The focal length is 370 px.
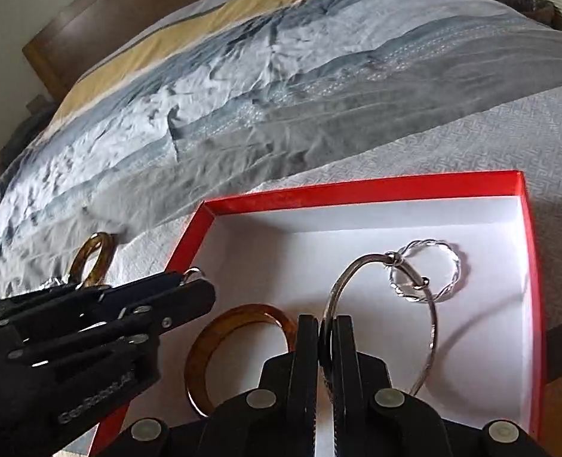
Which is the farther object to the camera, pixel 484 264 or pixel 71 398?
pixel 484 264

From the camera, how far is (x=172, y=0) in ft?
4.624

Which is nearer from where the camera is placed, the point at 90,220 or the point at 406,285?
the point at 406,285

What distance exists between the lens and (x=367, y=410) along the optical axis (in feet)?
0.247

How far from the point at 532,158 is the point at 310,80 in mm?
310

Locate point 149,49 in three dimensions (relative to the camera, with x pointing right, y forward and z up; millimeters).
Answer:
(-509, 1199, 659)

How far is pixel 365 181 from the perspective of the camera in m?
0.192

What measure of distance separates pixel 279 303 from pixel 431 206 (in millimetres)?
102

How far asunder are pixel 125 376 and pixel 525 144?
0.261 metres

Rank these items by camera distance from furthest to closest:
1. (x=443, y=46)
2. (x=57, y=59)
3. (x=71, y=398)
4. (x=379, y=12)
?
(x=57, y=59) > (x=379, y=12) > (x=443, y=46) > (x=71, y=398)

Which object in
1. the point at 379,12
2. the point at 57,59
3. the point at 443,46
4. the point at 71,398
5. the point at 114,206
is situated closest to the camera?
the point at 71,398

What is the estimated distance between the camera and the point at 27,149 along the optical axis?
51.77 inches

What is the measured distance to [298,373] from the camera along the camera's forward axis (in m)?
0.091

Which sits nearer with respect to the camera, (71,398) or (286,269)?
(71,398)

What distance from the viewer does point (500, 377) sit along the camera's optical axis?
0.421ft

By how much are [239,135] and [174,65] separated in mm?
716

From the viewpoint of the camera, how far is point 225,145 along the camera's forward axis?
1.289ft

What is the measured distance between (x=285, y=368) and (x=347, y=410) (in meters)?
0.026

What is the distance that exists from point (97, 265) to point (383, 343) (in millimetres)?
283

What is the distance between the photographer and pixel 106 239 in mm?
350

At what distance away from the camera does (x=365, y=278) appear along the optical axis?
19.7 cm

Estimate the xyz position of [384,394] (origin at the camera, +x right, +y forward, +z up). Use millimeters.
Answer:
(23, 78, -39)

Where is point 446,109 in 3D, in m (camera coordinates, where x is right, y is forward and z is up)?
(0.133, 0.269, 0.099)
